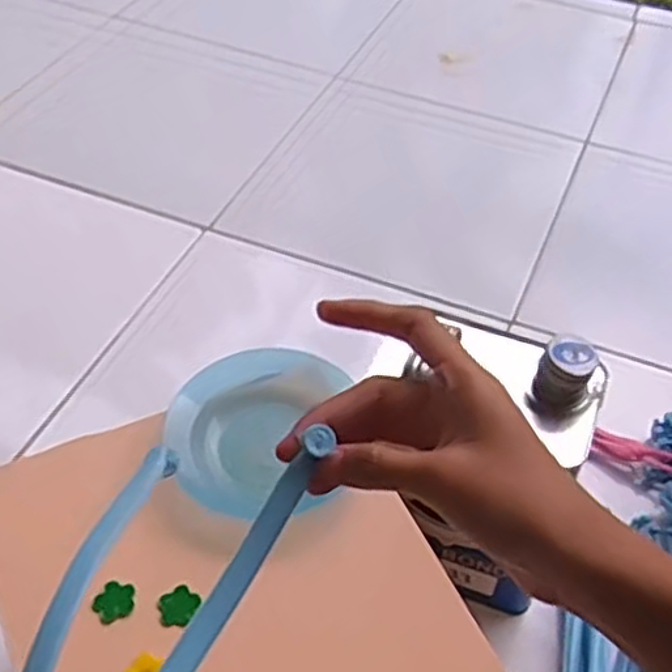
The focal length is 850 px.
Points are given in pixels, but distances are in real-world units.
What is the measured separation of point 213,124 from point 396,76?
414mm

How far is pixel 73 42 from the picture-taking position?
4.466 feet

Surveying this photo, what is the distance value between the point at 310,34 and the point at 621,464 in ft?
3.193

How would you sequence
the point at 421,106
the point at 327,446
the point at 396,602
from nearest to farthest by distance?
the point at 327,446 < the point at 396,602 < the point at 421,106

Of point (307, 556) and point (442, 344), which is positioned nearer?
point (442, 344)

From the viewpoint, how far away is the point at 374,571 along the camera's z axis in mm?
500

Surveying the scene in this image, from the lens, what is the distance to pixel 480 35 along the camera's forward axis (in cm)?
146.0

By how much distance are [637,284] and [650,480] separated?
0.492 meters

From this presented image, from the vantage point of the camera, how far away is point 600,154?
1.157 metres

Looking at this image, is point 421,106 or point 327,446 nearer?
point 327,446

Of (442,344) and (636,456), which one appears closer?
(442,344)

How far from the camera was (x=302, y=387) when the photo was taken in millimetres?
581

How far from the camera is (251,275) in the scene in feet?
3.442

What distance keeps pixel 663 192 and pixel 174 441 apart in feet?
2.698

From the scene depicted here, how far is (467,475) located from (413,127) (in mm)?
1158

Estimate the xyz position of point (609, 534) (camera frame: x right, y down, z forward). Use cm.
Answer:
(9.7, 7.1, 29.5)

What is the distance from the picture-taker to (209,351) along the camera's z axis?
42.15 inches

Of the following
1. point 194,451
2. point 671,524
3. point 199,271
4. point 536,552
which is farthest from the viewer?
point 199,271

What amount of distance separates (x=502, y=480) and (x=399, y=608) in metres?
0.217

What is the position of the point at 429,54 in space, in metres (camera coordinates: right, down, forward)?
(0.169, -0.503, 1.526)

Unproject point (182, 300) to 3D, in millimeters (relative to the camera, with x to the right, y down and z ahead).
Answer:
(-187, -43, 1059)

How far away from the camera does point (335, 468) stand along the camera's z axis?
0.327 metres

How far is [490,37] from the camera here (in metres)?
1.450
